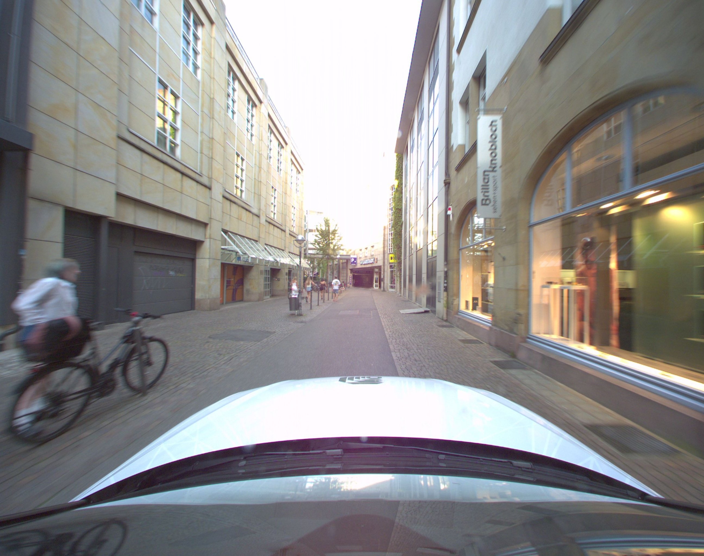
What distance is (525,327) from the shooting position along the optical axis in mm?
5008

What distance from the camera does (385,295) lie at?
79.2 feet

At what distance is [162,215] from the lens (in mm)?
9344

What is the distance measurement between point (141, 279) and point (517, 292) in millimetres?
11391

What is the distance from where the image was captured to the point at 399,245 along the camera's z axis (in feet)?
76.5

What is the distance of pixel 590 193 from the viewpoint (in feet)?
15.0

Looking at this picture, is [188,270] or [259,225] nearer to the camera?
[188,270]

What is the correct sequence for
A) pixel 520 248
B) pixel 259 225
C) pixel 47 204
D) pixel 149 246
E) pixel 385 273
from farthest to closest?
pixel 385 273
pixel 259 225
pixel 149 246
pixel 47 204
pixel 520 248

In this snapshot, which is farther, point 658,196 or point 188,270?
point 188,270

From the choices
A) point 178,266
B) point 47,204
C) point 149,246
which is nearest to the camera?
point 47,204

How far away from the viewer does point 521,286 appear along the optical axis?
504cm

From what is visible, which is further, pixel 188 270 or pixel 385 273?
pixel 385 273

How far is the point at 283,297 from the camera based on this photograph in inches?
837

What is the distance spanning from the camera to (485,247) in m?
7.64

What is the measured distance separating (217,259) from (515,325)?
12.2 m

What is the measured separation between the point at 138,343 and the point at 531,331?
20.8 ft

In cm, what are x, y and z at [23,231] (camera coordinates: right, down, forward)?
(-673, -90, 531)

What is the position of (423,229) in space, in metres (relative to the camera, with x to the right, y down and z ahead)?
(3.39, -2.39, 13.51)

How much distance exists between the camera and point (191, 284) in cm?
1175

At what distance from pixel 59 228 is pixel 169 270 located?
14.8 ft

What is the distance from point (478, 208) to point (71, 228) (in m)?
9.82

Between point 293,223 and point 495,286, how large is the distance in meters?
22.1

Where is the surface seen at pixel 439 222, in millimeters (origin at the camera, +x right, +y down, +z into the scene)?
(3209, -2076, 10203)
